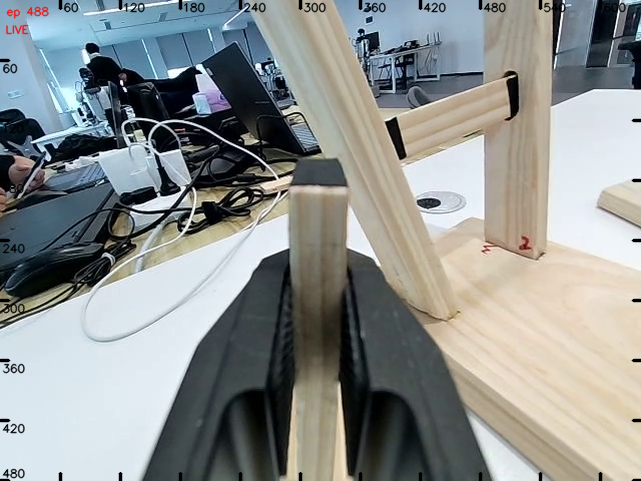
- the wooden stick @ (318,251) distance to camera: 2.7 inches.
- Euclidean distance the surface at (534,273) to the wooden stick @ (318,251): 7.1 inches.
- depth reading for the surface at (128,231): 17.0 inches.
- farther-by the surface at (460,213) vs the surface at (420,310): 5.2 inches.
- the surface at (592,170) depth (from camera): 13.3 inches.
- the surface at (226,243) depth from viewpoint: 13.7 inches.
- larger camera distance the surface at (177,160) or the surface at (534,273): The surface at (177,160).
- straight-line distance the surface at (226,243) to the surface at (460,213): 10.1 inches.
